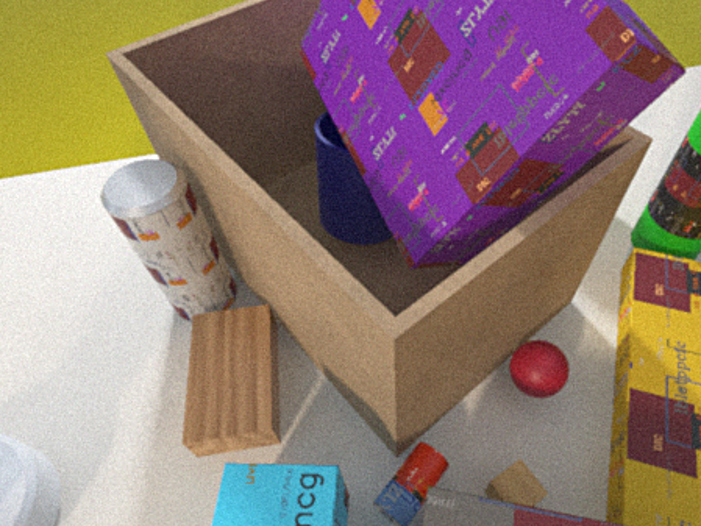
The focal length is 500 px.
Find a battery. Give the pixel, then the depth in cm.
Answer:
(411, 484), 30.6 cm

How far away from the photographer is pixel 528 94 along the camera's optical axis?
0.758 ft

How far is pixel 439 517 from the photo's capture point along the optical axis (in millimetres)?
246

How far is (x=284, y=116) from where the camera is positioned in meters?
0.483

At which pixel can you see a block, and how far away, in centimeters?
(517, 486), 29.8 centimeters

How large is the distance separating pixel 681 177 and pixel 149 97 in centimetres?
38.4

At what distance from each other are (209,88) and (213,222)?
0.110 meters

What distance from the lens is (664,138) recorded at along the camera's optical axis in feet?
1.730

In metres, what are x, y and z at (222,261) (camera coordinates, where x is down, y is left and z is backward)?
(-0.001, 0.099, -0.405)

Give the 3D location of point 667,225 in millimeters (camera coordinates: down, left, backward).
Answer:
(-32, -265, -392)

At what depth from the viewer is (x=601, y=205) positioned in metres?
0.289

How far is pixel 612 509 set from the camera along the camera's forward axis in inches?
11.59

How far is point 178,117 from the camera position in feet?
1.039

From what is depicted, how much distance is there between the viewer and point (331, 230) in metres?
0.439

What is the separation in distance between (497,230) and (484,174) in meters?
0.060
